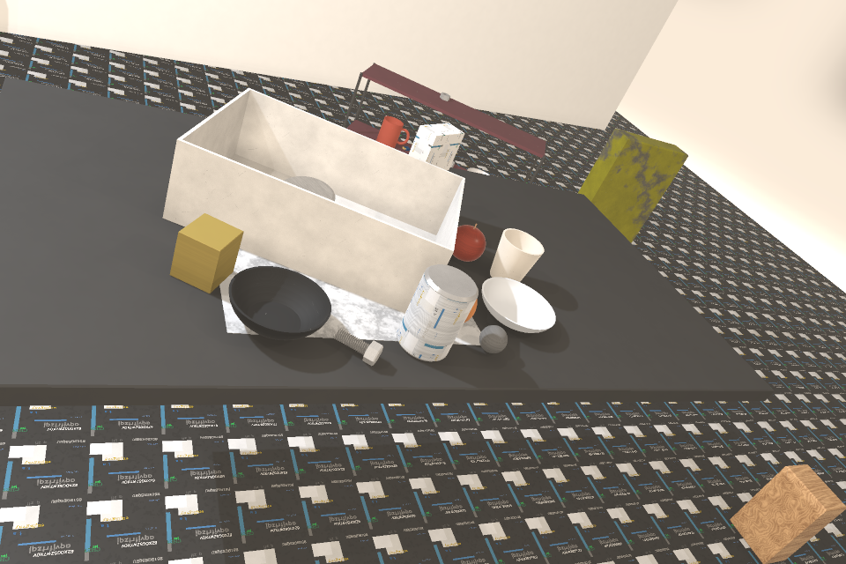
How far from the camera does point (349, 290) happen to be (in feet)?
2.920

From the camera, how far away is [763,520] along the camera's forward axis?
198.6 centimetres

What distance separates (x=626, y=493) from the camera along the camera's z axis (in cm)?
200.6

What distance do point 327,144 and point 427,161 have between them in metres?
0.169

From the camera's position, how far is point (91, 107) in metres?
1.032

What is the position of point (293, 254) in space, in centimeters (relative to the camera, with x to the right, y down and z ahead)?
(-17.7, -3.8, 87.0)

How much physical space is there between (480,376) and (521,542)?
1.038m

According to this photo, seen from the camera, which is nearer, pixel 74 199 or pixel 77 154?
pixel 74 199

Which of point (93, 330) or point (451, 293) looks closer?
point (93, 330)

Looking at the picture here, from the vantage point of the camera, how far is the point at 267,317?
776 millimetres

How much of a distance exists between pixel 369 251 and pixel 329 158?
0.283 m

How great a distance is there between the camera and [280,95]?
141.04 inches

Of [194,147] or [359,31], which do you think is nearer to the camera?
[194,147]

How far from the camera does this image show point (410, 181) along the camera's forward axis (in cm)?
107.0

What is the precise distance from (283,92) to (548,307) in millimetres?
3016

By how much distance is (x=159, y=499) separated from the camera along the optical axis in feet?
4.647

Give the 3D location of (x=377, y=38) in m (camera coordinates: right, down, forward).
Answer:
(-0.285, -1.530, 3.991)
